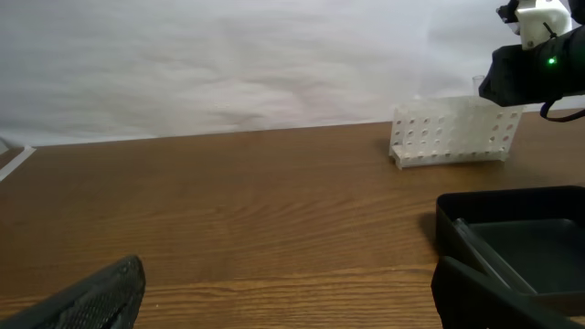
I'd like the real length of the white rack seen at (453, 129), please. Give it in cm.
I'd say 18.8 cm.
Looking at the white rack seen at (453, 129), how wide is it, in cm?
It's about 10.2 cm across.
